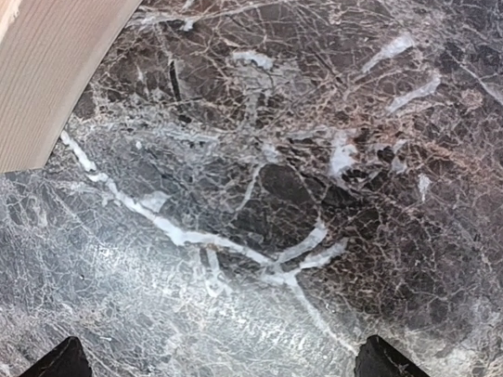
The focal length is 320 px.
**Question:** how far left right up down to get on the tray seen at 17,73
(1) 7.5cm to the left, 9.3cm down (2) 7.5cm to the right, 9.3cm up (3) 7.5cm to the right, 9.3cm down (4) 7.5cm to the left, 9.3cm up
**Answer:** 4

**Question:** How far does the hand have to reach forward to get level with the tray?
(1) 4.3cm (2) 2.3cm
**Answer:** 1

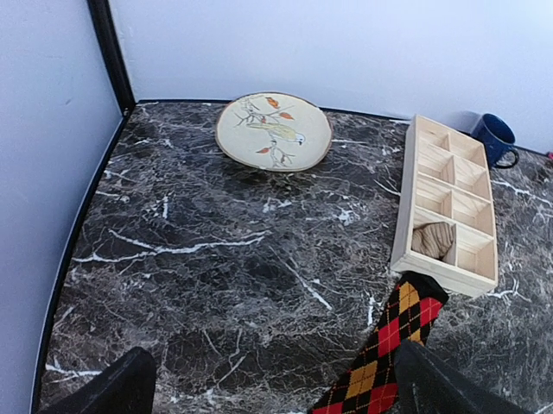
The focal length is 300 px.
**Question:** How far does the hand have to reach forward to get level with the tan sock seen at 432,241?
(1) 50.7cm (2) 26.1cm (3) 13.4cm
**Answer:** 2

